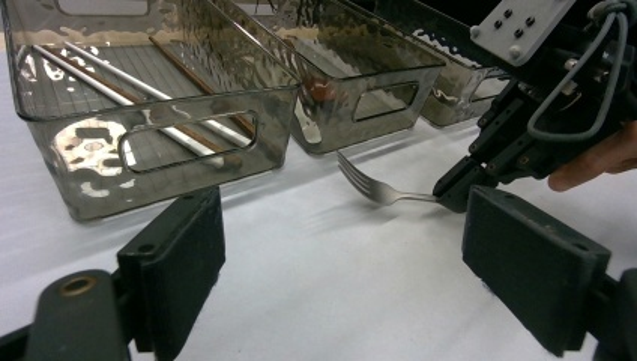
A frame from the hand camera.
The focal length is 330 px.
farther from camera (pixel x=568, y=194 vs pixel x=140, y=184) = pixel x=568, y=194
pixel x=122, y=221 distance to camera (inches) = 8.0
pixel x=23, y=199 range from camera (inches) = 7.9
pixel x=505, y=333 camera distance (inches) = 8.1
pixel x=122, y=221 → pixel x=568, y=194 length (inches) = 16.2
